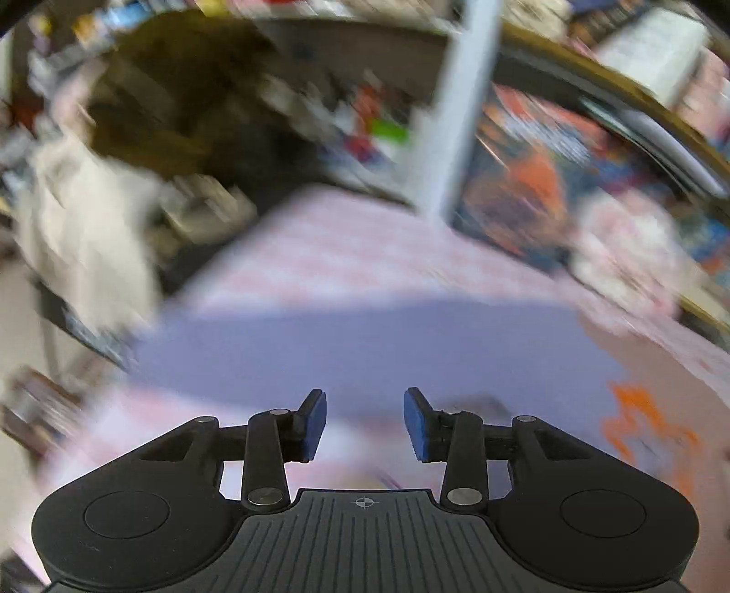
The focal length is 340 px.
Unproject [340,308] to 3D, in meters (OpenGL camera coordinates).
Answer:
(-0.024, 0.006, -0.318)

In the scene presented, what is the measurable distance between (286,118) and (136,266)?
1.220ft

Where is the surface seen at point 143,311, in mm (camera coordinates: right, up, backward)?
(-234, 3, -304)

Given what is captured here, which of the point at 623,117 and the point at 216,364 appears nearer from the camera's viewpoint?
the point at 216,364

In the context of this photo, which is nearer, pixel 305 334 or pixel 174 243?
pixel 305 334

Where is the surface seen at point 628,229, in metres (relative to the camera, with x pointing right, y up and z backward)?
(0.381, 0.124, -0.376)

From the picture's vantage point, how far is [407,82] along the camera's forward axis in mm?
583

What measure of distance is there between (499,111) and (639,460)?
1.506 feet

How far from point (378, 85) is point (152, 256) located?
0.388 m

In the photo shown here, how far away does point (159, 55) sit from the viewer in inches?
9.55

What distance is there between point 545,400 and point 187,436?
0.937 feet

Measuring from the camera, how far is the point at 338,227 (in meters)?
0.436

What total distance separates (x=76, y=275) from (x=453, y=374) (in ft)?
1.401

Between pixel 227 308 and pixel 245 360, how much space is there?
0.065 meters

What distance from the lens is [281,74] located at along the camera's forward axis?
2.045ft

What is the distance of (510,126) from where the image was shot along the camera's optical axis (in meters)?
0.392

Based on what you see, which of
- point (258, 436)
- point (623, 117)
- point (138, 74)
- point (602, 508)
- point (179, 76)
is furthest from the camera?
point (623, 117)

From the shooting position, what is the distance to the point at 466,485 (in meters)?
0.063

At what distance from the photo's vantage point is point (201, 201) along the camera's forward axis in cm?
33.7

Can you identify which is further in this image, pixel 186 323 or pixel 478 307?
pixel 478 307

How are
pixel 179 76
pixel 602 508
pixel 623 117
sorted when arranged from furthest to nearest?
pixel 623 117, pixel 179 76, pixel 602 508

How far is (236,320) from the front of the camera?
0.925 ft

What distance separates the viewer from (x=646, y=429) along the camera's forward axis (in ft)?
0.829
